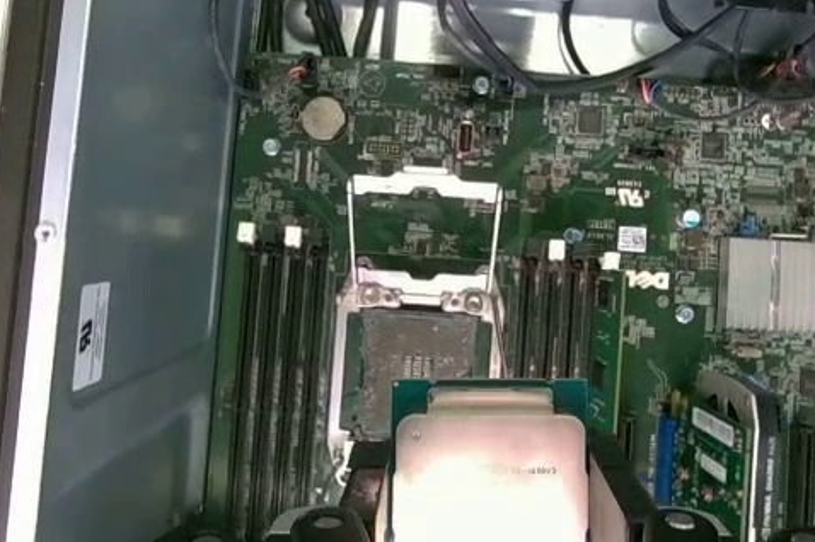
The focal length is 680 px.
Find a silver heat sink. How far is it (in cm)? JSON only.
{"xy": [769, 282], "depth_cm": 30.1}
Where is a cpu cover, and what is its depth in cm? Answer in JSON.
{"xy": [425, 213], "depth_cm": 31.0}
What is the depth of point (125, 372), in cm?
22.1
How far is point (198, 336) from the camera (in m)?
0.286
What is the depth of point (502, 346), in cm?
30.5
